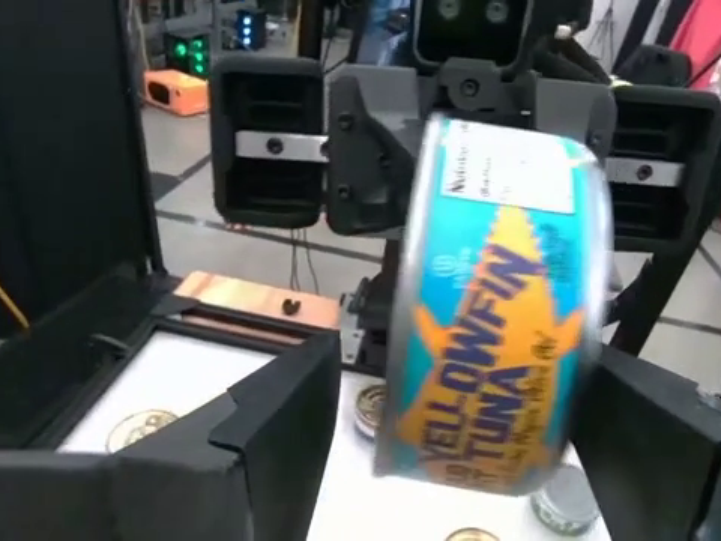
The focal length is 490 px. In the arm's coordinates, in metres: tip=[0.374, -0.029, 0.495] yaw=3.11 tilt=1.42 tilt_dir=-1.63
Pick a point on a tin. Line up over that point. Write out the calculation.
Tin: pixel (496, 302)
Going straight down, the gripper lands at: (447, 360)
Error right in the picture: about 0.000 m
Error up in the picture: about -0.022 m (as if seen from straight overhead; perspective puts the point's pixel above the landing spot)
Picture right, in the arm's axes = (cos(yaw), sin(yaw)) = (cos(3.11), sin(3.11)) = (-1.000, 0.032)
Picture up, in the arm's axes = (-sin(yaw), cos(yaw)) = (-0.032, -1.000)
Move = error right * picture right + error up * picture up = 0.000 * (-1.000, 0.032) + (-0.022) * (-0.032, -1.000) = (0.001, 0.022) m
Target = tip + move = (0.374, -0.029) + (0.001, 0.022) = (0.375, -0.007) m
Distance to move = sqrt(0.001^2 + 0.022^2) = 0.022 m
Lined up before moving (within 0.02 m)? 0.022 >= 0.02, so no
